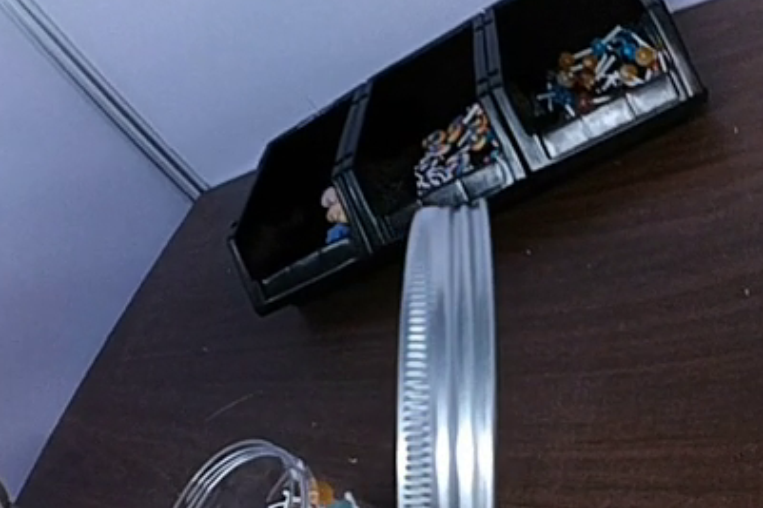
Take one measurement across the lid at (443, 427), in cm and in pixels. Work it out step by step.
Physical span ≈ 1.2 cm
Edges: (399, 427), (494, 428)
Apparent span = √((494 - 399)² + (428 - 427)²) = 95 px
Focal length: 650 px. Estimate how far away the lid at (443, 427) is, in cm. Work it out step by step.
Depth = focal length × physical span / apparent span = 650 × 1.2 / 95 = 8.2 cm
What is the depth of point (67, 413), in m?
0.66
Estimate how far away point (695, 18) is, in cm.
47.6
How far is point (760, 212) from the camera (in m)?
0.31
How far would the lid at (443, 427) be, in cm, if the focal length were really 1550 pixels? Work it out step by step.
Depth = focal length × physical span / apparent span = 1550 × 1.2 / 95 = 19.6 cm
